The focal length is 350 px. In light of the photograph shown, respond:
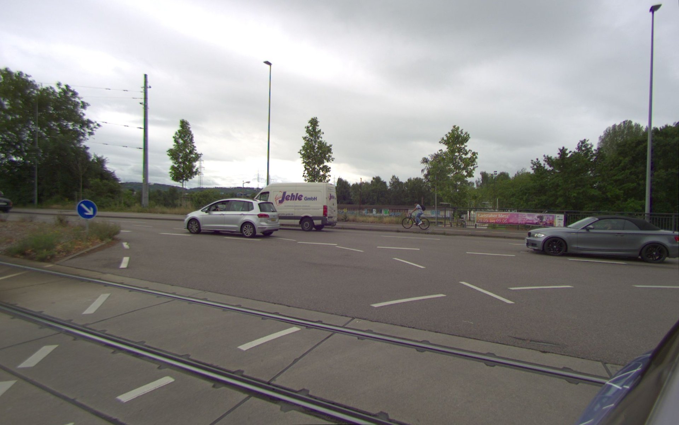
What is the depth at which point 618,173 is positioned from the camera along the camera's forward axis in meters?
42.9

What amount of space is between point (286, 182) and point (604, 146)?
1726 inches

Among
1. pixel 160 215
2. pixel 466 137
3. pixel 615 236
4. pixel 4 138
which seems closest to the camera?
pixel 615 236

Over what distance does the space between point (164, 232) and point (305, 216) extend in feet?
23.9

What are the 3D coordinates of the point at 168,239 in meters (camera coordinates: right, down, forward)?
(-5.74, 1.03, 12.09)

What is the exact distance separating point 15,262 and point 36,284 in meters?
2.95

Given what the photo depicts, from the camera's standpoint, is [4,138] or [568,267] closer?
[568,267]

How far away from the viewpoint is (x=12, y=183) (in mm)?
37826

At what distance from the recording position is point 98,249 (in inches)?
369

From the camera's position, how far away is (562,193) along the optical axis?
139 ft

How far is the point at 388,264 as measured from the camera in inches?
334

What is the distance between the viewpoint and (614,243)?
1110 centimetres

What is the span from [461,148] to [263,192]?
14.0 m

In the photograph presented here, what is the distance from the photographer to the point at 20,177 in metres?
37.6

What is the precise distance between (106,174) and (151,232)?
32823mm

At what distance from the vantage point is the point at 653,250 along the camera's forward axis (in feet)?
35.6

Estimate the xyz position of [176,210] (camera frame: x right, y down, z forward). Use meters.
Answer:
(-14.13, 0.16, 31.33)

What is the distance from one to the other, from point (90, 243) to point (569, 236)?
14.6 m

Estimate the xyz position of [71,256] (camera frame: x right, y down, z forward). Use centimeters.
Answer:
(-614, 108, 819)

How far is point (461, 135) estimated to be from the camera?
2427 cm

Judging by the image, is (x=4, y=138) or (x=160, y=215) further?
(x=4, y=138)

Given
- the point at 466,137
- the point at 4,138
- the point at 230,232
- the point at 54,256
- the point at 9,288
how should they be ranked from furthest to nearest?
the point at 4,138
the point at 466,137
the point at 230,232
the point at 54,256
the point at 9,288

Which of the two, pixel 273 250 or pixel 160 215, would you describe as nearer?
pixel 273 250
